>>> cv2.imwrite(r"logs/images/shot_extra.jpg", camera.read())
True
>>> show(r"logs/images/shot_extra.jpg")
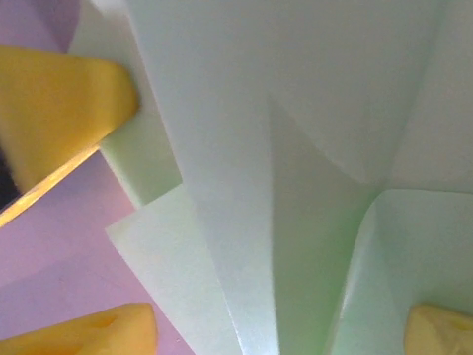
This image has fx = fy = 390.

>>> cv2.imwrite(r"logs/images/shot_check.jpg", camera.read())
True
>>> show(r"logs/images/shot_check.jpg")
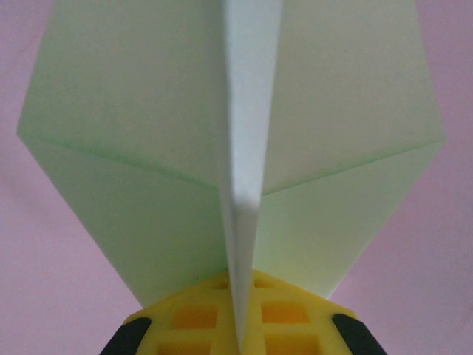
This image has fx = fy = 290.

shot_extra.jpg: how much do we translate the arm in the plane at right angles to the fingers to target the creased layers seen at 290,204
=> Right 0.002 meters; up 0.022 meters
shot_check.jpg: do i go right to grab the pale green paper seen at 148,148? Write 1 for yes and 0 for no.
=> 0
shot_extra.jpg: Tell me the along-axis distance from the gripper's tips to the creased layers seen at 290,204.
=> 0.019 meters
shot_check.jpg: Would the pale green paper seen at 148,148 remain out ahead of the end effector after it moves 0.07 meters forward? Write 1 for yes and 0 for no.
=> 0
